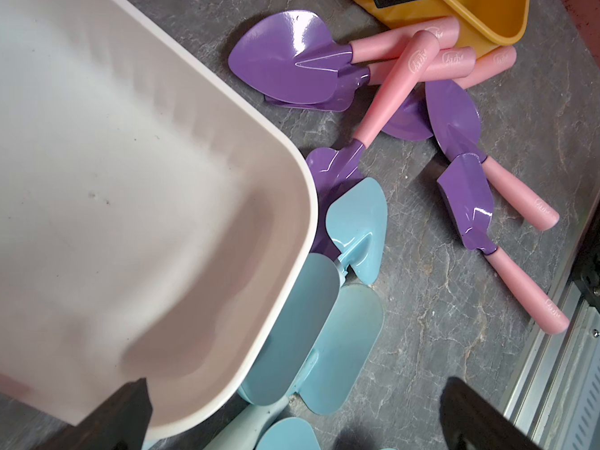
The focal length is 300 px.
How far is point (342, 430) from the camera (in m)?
0.24
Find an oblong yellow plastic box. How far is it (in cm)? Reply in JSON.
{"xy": [503, 23], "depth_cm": 31.7}
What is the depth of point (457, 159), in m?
0.31
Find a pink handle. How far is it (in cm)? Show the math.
Pixel: (538, 305)
Endpoints: (493, 253), (562, 331)
Size in pixels = √((562 - 493)² + (331 - 253)²) = 104 px
True size ≈ 10.3 cm
Depth = focal length · true size / size in pixels = 300 · 10.3 / 104 = 29.7 cm
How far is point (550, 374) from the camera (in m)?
0.34
